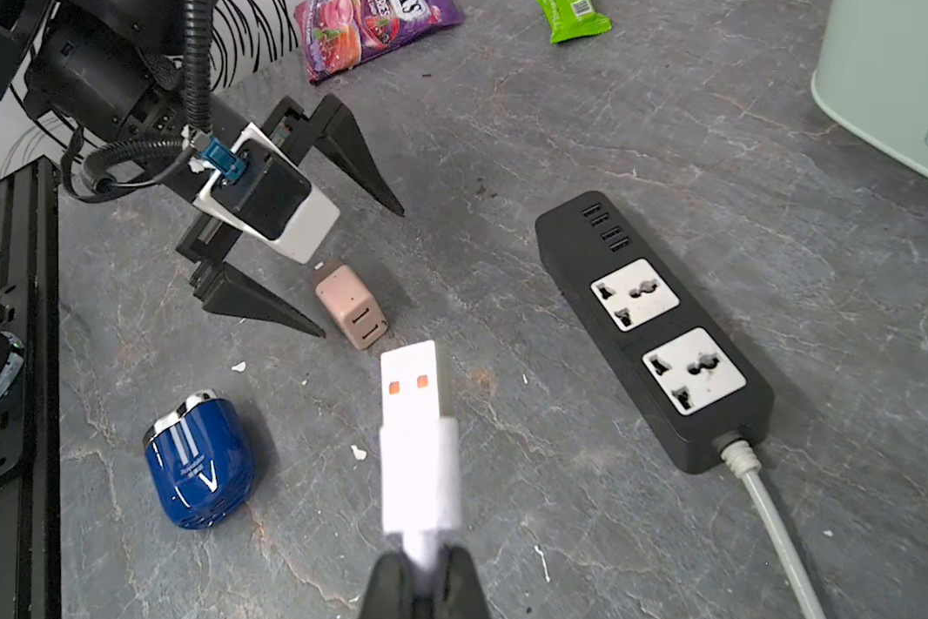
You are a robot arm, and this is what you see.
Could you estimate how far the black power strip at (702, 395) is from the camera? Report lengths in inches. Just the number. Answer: 10.7
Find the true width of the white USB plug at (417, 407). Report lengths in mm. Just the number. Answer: 12
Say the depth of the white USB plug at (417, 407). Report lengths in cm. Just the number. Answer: 9.6
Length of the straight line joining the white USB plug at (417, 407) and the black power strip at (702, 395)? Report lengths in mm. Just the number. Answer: 224
